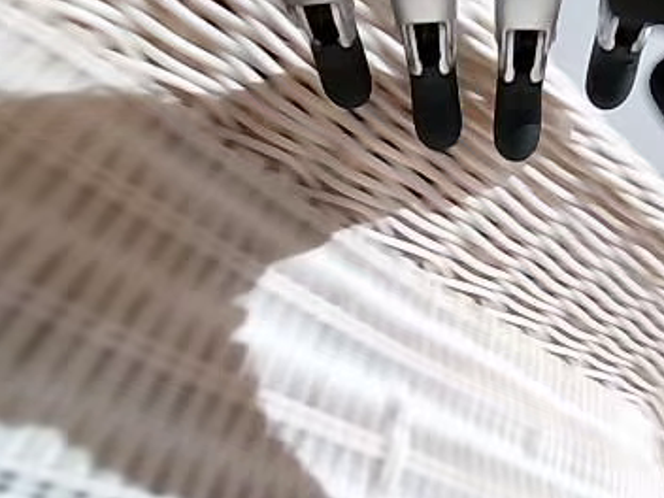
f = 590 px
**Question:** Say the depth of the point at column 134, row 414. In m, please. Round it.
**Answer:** roughly 0.12 meters

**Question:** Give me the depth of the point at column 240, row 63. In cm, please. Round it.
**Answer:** roughly 15 centimeters

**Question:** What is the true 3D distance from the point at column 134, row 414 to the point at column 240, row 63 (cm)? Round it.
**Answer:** roughly 8 centimeters

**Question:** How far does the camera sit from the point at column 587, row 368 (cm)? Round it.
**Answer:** roughly 21 centimeters

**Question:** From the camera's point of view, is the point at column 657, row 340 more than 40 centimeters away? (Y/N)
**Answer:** N

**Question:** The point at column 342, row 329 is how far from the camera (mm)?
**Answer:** roughly 152 millimeters

